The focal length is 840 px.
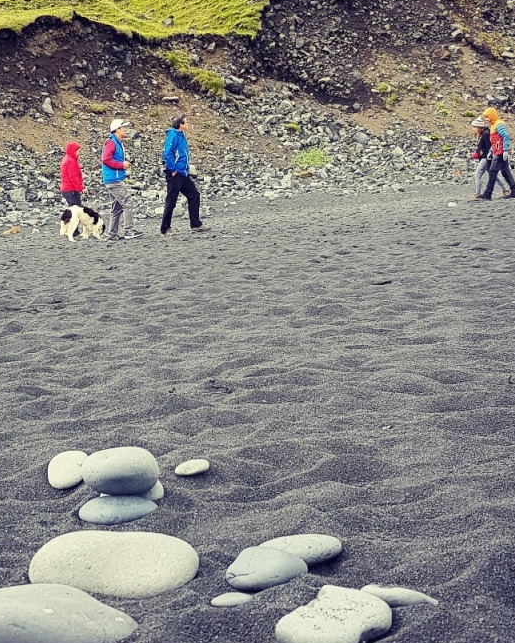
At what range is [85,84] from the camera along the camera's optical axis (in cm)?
3089

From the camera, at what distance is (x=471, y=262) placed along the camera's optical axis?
11.6 m

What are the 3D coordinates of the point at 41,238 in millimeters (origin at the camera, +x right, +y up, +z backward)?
(-5128, 1975, -19468)

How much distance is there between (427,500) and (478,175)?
18.6m

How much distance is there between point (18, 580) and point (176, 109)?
29.0 m

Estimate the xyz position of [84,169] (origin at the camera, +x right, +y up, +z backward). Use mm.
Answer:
(-5975, 5260, -28192)

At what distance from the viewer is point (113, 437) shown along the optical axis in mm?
6026

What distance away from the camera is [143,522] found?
190 inches

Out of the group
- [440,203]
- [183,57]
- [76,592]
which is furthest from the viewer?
[183,57]

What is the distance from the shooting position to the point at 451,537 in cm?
445

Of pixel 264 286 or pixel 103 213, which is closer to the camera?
pixel 264 286

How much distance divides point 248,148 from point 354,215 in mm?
11534

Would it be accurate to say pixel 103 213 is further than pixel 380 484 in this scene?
Yes

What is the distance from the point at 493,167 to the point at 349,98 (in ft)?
46.0

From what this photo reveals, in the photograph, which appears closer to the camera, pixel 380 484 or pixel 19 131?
pixel 380 484

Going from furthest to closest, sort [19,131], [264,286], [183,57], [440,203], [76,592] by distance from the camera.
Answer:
[183,57] > [19,131] > [440,203] > [264,286] > [76,592]

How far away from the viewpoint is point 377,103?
34568 millimetres

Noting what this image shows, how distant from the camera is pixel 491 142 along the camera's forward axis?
843 inches

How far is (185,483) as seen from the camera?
524cm

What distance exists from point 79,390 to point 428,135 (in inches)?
1127

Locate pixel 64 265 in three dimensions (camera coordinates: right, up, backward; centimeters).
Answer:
(-340, 100, -1453)

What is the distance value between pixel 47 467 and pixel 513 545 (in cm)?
279

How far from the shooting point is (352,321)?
8.70m
